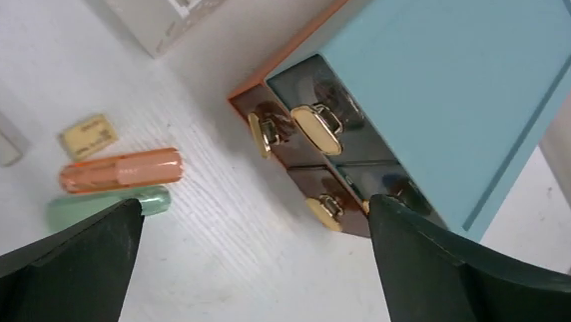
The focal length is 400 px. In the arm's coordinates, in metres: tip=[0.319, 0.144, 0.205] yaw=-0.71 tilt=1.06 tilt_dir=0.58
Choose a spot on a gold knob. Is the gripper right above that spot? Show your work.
Gold knob: at (327, 210)
Where the gripper would land: (164, 204)
Error right in the image ≈ 0.122 m
Error up in the image ≈ -0.006 m
Image right, in the arm's axes = (cos(yaw), sin(yaw)) = (cos(-0.71), sin(-0.71)) = (0.758, -0.652)
Image up, in the arm's axes = (-sin(yaw), cos(yaw)) = (0.652, 0.758)
Move = error right × image right + error up × image up = 0.122 × (0.758, -0.652) + (-0.006) × (0.652, 0.758) = (0.089, -0.084) m
Goal = tip + move = (0.319, 0.144) + (0.089, -0.084) = (0.408, 0.060) m
Length of the move = √(0.089² + (-0.084)²) = 0.122 m
Lined up (within 0.02 m)? 0.122 ≥ 0.02, so no
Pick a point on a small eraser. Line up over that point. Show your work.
Small eraser: at (92, 135)
Where the gripper would land: (164, 204)
Error right in the image ≈ -0.053 m
Error up in the image ≈ 0.049 m
Image right, in the arm's axes = (cos(yaw), sin(yaw)) = (cos(-0.71), sin(-0.71)) = (0.758, -0.652)
Image up, in the arm's axes = (-sin(yaw), cos(yaw)) = (0.652, 0.758)
Move = error right × image right + error up × image up = -0.053 × (0.758, -0.652) + 0.049 × (0.652, 0.758) = (-0.008, 0.072) m
Goal = tip + move = (0.319, 0.144) + (-0.008, 0.072) = (0.311, 0.216) m
Length of the move = √((-0.008)² + 0.072²) = 0.072 m
Lined up already (within 0.02 m)? 0.072 ≥ 0.02, so no
